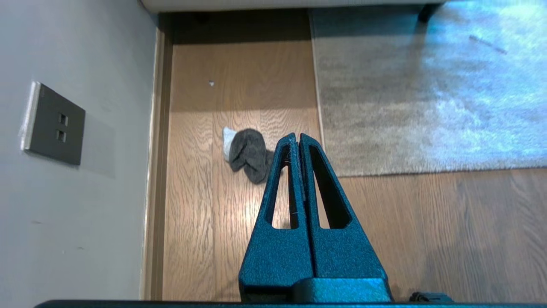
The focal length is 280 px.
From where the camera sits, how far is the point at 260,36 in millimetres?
800

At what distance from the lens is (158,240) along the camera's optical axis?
631 mm

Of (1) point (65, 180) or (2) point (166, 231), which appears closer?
(1) point (65, 180)

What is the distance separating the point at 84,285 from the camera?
1.337 ft

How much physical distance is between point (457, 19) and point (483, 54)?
0.129 metres

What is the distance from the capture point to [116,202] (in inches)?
19.60

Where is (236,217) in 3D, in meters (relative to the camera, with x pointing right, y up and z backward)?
(-0.092, -0.141, -0.682)

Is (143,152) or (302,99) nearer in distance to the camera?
(143,152)

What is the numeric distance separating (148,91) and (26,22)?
339mm

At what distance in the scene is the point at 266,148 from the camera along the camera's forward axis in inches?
28.37

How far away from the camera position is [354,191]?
0.699 metres

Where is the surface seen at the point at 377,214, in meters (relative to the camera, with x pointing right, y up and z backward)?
(0.254, -0.136, -0.689)

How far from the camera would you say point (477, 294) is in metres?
0.645

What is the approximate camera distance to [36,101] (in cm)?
32.2

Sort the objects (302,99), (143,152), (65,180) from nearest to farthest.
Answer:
(65,180) → (143,152) → (302,99)

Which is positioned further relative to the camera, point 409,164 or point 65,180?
point 409,164

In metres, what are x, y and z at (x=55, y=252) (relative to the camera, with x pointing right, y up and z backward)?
(-0.276, -0.118, -0.351)

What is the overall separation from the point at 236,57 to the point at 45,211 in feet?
1.944

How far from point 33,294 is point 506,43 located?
3.828 ft

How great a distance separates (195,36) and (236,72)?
0.168 m

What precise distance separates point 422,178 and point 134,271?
69.8 cm

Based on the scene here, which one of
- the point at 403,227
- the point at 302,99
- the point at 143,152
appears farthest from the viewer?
the point at 302,99

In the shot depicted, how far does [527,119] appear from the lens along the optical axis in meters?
0.742
